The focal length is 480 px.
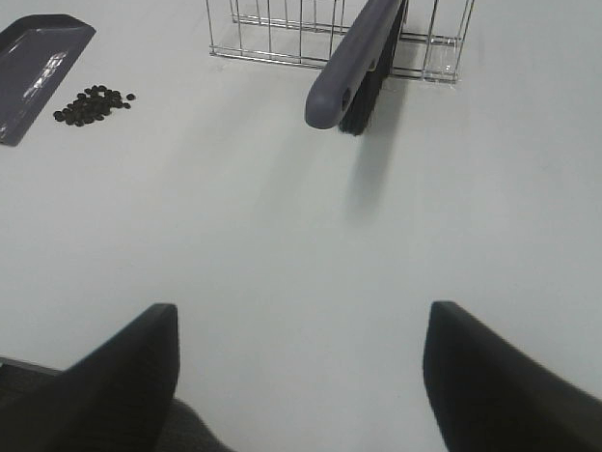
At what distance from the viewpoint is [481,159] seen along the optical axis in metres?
0.48

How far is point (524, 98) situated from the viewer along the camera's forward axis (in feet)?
1.76

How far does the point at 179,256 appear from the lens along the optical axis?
40.9 centimetres

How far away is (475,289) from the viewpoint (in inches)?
15.34

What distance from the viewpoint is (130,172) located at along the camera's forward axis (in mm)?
469

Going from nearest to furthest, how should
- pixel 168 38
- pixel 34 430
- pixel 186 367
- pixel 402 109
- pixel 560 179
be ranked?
pixel 34 430
pixel 186 367
pixel 560 179
pixel 402 109
pixel 168 38

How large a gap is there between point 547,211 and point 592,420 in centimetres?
41.3

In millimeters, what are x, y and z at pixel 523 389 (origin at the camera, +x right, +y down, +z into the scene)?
(35, 26, 78)

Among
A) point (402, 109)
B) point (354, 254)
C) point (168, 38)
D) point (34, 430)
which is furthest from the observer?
point (168, 38)

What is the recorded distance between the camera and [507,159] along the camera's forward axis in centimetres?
47.8

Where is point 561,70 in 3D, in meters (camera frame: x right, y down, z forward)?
(0.307, -0.183, 0.567)

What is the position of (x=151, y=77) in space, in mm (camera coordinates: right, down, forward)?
(-174, -173, 562)

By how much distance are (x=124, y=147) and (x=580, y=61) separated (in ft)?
1.75

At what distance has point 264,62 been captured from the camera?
0.58 m

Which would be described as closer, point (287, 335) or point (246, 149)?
point (287, 335)

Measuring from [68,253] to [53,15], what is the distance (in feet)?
1.27

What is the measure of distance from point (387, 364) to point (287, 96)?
32.1cm

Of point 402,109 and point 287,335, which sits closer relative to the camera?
point 287,335

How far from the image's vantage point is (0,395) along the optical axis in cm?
33.7

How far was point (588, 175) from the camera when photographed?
46.5 cm

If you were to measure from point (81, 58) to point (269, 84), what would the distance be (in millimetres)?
234

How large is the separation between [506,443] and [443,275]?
32.6cm

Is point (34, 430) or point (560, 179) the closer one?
point (34, 430)
